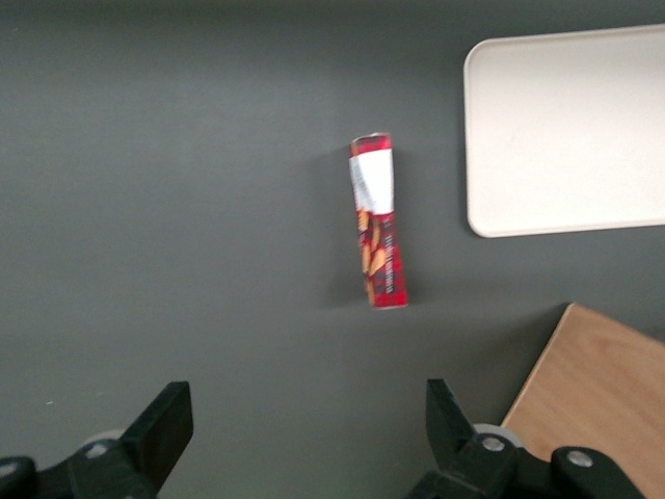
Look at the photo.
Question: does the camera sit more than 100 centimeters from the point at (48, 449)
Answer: no

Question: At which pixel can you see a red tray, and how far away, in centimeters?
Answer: There isn't a red tray in this view.

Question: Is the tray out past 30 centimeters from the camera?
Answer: yes

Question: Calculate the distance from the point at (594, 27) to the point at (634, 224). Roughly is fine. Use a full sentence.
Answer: The actual distance between the point at (594, 27) and the point at (634, 224) is close to 28 centimeters.

